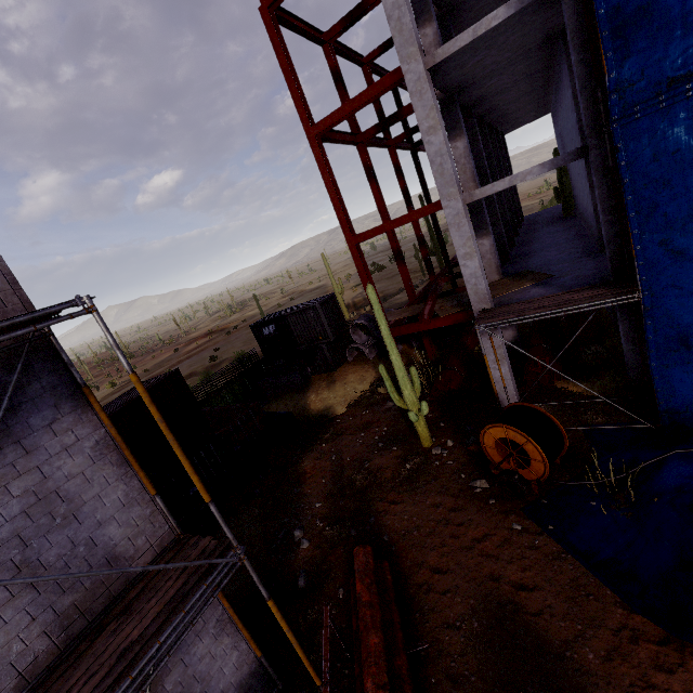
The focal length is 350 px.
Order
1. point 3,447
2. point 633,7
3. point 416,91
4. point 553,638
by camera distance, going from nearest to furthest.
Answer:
point 3,447
point 553,638
point 633,7
point 416,91

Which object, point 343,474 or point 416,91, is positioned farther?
point 343,474

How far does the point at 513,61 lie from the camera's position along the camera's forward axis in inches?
499

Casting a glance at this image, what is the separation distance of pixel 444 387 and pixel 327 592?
8.97m

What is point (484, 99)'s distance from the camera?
644 inches

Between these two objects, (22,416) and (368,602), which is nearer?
(22,416)

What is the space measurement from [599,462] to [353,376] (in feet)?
44.9

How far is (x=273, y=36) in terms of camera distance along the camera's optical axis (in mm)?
11609

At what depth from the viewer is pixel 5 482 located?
14.7 ft

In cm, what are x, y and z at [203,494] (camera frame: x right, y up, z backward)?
(-198, -204, -478)

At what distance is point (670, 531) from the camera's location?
710 cm

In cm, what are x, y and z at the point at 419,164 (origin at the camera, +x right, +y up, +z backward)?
(473, 1181, -2242)

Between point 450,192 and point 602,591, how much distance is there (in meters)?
10.7

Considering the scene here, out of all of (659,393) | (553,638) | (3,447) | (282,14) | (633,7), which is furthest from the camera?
(282,14)

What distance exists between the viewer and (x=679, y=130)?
23.3 ft

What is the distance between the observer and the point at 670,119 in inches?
279

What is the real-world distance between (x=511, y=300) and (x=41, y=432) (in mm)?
13024

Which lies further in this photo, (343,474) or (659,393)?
(343,474)

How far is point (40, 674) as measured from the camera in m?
4.27

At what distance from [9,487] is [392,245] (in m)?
15.6

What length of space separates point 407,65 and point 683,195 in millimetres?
7892

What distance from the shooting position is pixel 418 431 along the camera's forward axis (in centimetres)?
1262

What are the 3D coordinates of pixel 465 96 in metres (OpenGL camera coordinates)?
(5.02, 10.57, -14.68)
